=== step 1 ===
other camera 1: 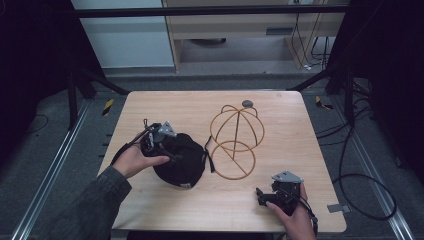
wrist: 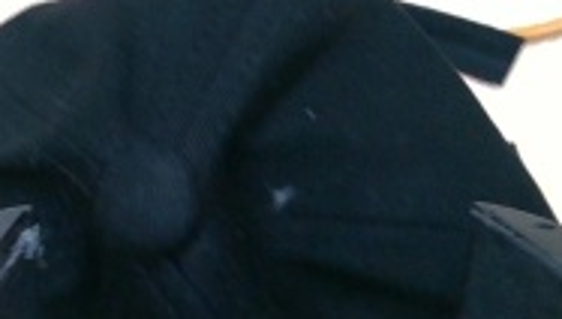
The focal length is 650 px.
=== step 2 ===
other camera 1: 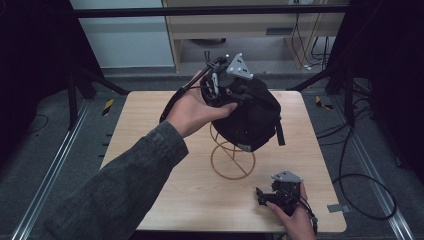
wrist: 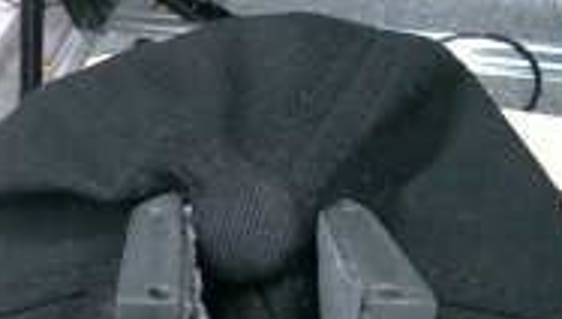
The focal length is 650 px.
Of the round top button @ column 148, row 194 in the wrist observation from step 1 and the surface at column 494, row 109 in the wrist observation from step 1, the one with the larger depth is the surface at column 494, row 109 in the wrist observation from step 1.
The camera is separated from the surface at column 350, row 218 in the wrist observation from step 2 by 10.5 cm.
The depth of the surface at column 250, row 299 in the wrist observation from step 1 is 10.7 cm.
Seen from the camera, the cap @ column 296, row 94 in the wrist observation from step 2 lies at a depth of 14.4 cm.
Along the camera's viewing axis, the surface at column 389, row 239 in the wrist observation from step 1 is 11.4 cm out.
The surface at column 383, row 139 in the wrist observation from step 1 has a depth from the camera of 12.0 cm.
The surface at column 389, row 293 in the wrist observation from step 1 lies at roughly 11.3 cm from the camera.
